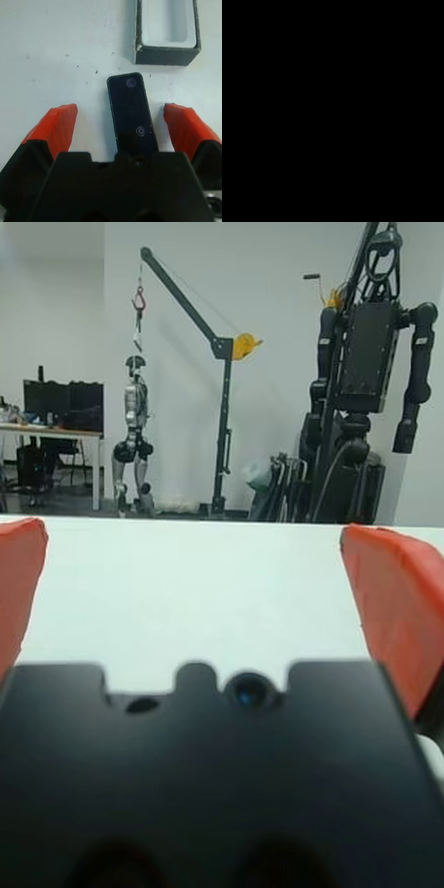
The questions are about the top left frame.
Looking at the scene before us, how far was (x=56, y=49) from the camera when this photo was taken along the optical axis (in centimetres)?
14.9

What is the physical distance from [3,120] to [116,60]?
0.124m

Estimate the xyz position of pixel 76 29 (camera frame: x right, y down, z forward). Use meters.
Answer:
(-0.036, -0.086, 0.154)

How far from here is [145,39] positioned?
4.77 inches

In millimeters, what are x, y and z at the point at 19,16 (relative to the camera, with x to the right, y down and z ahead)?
(-96, -99, 154)

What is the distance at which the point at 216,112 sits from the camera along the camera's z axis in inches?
5.38

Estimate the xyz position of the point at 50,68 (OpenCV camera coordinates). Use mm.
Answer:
(-60, -42, 145)

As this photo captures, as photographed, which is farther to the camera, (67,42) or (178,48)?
(67,42)

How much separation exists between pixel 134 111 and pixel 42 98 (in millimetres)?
91

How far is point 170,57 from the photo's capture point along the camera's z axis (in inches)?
5.19

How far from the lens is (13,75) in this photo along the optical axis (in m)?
0.142

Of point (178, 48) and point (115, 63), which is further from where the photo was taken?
point (115, 63)

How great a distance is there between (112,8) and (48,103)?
124mm

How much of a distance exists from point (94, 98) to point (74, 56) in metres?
0.049

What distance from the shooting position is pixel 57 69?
145 millimetres

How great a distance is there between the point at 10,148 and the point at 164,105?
5.94 inches

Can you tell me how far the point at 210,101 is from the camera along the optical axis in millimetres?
138

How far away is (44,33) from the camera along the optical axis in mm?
152

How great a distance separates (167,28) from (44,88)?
0.135 m

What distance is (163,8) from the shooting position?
143 mm
